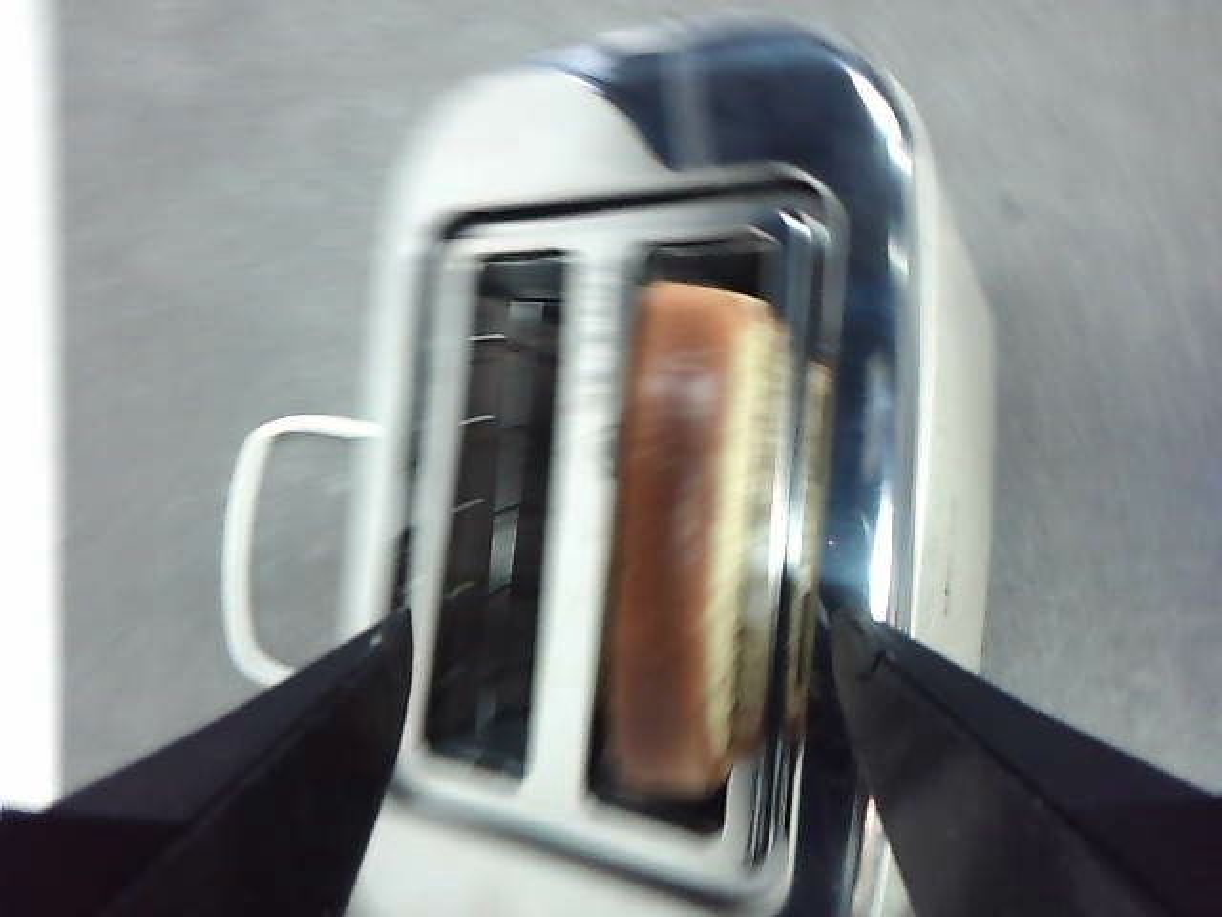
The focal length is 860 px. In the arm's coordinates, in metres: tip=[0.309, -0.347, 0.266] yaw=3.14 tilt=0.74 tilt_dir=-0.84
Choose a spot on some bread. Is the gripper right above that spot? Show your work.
Bread: pixel (688, 554)
Spot straight below the gripper: (624, 634)
Offset right in the image ≈ -0.011 m, ignoring height (the point only appears right of the landing spot because of the viewpoint)
Offset up in the image ≈ 0.014 m
Image right, in the arm's axes = (cos(yaw), sin(yaw)) = (cos(3.14), sin(3.14)) = (-1.000, 0.002)
Image up, in the arm's axes = (-sin(yaw), cos(yaw)) = (-0.002, -1.000)
Move = offset right × image right + offset up × image up = -0.011 × (-1.000, 0.002) + 0.014 × (-0.002, -1.000) = (0.011, -0.014) m
Goal = tip + move = (0.309, -0.347) + (0.011, -0.014) = (0.320, -0.361) m
Distance to move = √(0.011² + (-0.014)²) = 0.018 m
Lined up (within 0.02 m)? 0.018 < 0.02, so yes
